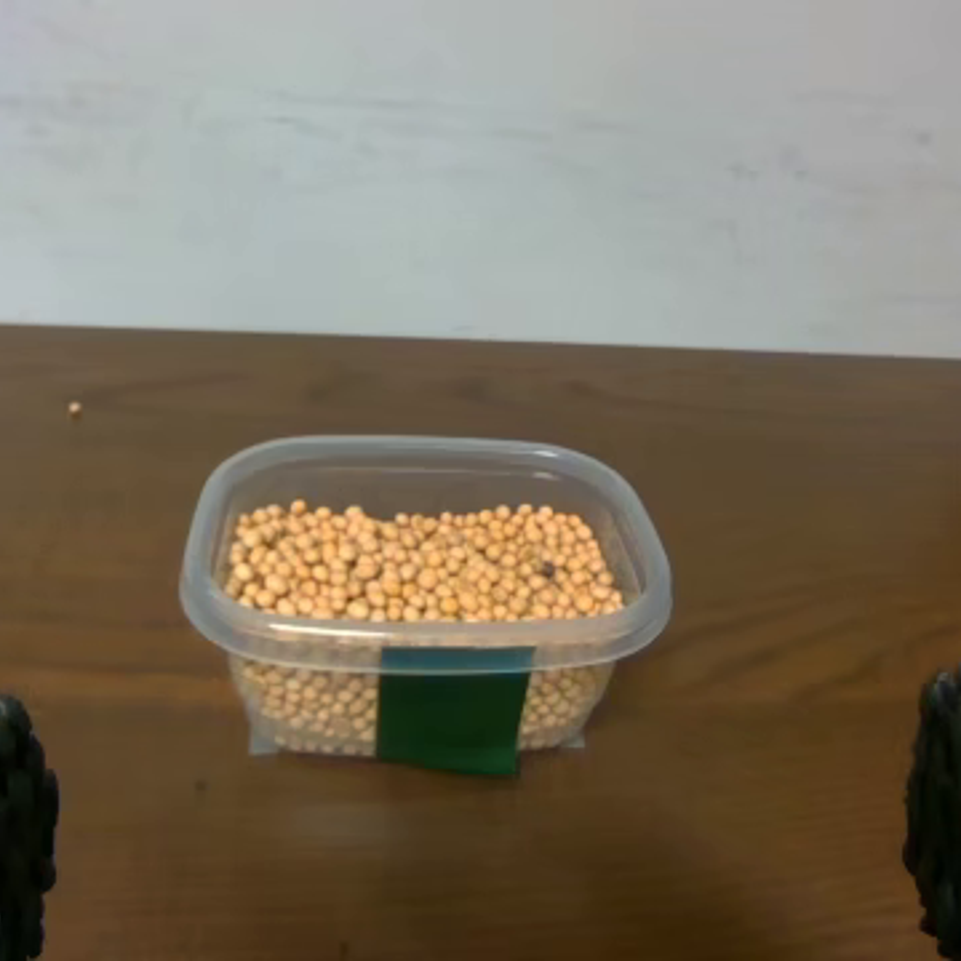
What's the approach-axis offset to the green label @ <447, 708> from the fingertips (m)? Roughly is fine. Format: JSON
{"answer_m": 0.14}

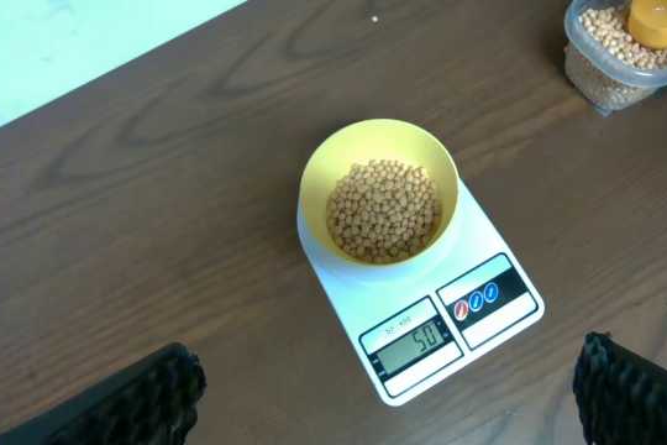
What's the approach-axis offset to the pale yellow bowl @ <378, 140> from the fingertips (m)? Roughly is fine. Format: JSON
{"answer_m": 0.26}

